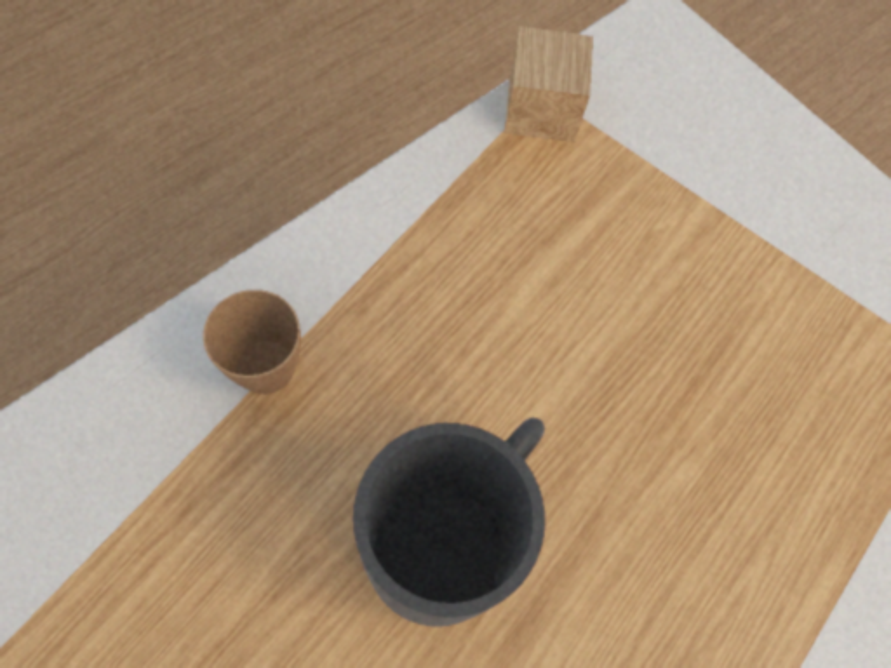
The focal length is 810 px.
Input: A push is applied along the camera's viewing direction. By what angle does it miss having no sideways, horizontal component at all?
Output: 23 degrees
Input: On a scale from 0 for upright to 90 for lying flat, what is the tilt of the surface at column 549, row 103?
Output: 0 degrees
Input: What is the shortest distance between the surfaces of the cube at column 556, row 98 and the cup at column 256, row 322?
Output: 18 cm
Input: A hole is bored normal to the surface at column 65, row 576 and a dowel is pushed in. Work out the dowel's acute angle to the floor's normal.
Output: 2 degrees
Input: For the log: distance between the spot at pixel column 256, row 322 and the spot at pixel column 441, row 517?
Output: 14 cm
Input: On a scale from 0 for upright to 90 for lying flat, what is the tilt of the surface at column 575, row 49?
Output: 90 degrees
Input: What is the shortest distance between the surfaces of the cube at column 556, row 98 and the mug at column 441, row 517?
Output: 20 cm
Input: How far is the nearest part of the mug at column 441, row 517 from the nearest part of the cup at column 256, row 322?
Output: 7 cm
